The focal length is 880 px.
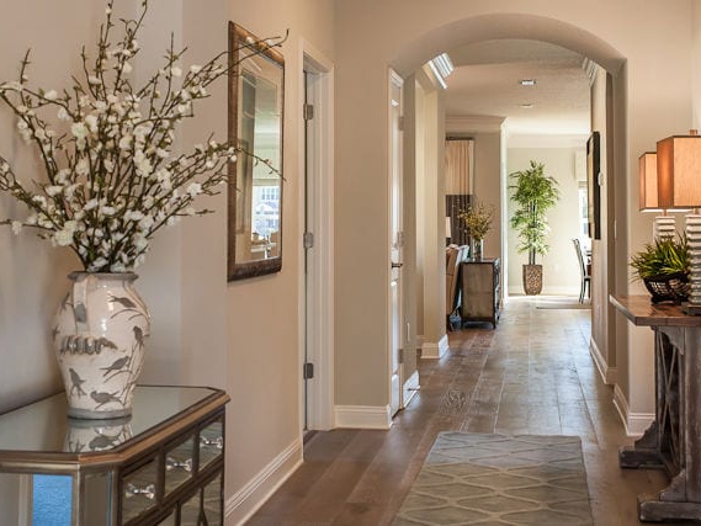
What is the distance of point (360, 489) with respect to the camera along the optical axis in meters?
3.99

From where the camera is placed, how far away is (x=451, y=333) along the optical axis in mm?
10081

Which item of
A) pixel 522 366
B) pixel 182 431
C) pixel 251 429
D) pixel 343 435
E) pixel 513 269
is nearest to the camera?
pixel 182 431

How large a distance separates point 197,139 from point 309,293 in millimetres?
2635

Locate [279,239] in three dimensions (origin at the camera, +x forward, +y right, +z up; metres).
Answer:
(4.05, -0.33, 0.11)

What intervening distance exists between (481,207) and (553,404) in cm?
746

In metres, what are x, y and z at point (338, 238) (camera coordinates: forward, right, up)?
(5.25, -0.07, 0.15)

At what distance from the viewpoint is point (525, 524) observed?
11.5 ft

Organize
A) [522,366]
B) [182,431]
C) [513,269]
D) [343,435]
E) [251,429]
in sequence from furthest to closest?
[513,269], [522,366], [343,435], [251,429], [182,431]

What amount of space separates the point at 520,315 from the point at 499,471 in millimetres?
7788

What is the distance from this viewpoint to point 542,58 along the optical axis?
789 centimetres

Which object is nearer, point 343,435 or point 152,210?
point 152,210

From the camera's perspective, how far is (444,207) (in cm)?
844

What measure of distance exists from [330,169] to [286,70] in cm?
102

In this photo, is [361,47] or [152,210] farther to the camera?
[361,47]

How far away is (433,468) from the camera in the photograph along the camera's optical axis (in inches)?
172

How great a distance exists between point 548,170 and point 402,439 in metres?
11.6

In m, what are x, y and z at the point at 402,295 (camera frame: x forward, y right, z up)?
(5.99, 0.35, -0.22)

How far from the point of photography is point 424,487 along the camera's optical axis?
159 inches

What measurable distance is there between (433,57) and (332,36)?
797 millimetres

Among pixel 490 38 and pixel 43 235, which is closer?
pixel 43 235

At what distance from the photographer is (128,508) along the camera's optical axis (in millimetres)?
1613

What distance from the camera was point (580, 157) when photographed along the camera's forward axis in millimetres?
15624
